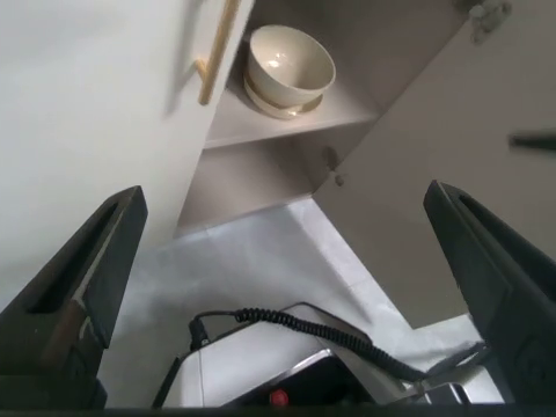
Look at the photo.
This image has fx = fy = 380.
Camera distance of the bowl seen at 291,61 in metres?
0.615 m.
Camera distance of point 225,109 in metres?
0.557 m.
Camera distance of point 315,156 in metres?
0.874 m.
